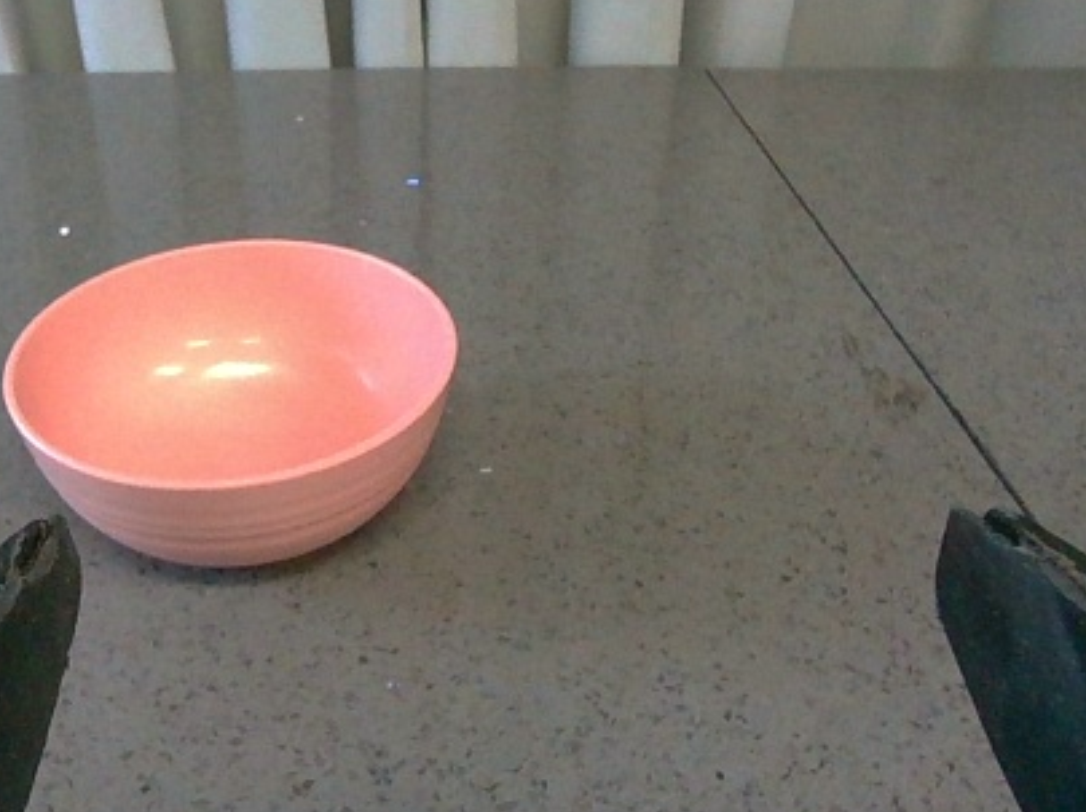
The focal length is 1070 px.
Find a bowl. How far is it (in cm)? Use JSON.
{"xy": [234, 397], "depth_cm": 38.8}
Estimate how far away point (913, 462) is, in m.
0.359
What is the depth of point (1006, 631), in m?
0.089
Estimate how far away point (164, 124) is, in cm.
63.6
